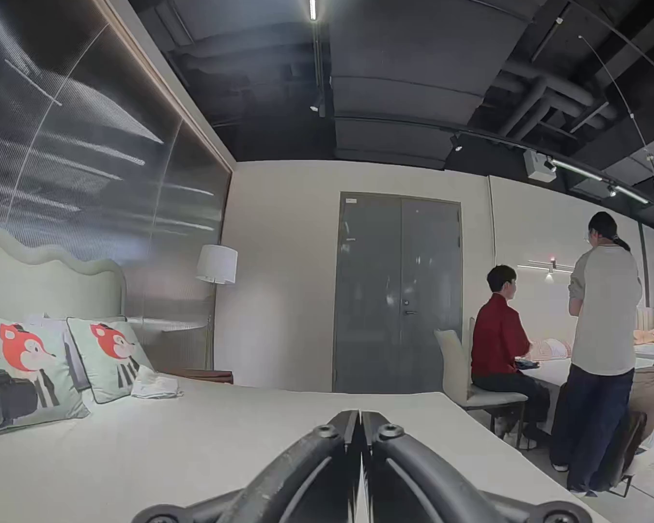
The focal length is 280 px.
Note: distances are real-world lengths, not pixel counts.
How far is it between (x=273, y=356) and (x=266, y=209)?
5.353ft

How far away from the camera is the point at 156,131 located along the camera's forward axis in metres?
1.794

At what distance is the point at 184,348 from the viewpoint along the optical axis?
2.274 meters

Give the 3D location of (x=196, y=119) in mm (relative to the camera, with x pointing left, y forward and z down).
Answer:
(1261, 2267, -1374)

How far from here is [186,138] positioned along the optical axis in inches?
88.11

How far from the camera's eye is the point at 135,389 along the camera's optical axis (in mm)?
909

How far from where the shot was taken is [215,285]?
2.967m

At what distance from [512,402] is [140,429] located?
70.63 inches

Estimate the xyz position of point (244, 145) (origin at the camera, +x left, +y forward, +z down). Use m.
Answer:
(1.080, 3.310, -1.504)

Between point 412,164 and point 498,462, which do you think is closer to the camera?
point 498,462

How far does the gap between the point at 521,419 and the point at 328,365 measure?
195.7 centimetres

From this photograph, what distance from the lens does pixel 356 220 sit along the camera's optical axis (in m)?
3.049

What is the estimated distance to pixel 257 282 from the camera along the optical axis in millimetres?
2952

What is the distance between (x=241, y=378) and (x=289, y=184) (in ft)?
7.375

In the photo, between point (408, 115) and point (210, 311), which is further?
point (210, 311)

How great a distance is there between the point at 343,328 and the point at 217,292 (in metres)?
1.456

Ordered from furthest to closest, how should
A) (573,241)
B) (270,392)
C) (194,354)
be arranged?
(573,241) > (194,354) > (270,392)

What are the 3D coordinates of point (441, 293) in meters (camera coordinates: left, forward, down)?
(-1.246, 2.821, 0.330)

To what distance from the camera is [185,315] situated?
7.725ft

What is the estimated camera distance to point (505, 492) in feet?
1.155

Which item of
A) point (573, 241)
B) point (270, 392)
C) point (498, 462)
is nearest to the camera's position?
point (498, 462)

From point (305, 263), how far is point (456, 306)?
1731mm

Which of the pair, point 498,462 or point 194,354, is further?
point 194,354
